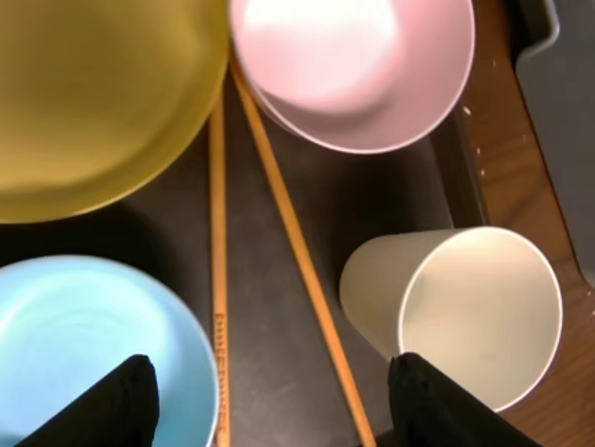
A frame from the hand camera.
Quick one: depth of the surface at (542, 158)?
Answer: 29.9 cm or so.
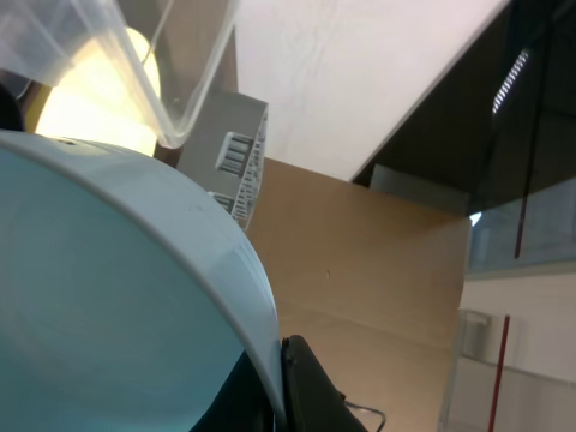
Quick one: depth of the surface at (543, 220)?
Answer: 233.9 cm or so.
